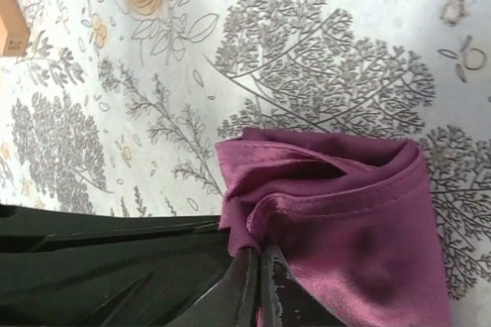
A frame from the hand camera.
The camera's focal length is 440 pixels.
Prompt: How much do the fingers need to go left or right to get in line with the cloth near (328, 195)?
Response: Right: 1.9 cm.

